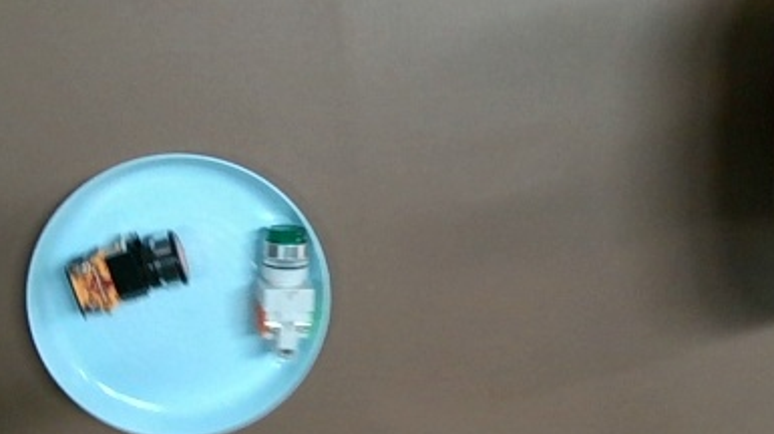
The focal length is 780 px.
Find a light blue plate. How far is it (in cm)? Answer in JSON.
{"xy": [163, 394], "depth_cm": 51.6}
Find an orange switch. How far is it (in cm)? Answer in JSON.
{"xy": [121, 272], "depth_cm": 46.7}
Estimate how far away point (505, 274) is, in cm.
53.1
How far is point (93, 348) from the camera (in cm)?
49.6
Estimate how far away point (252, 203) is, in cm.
48.4
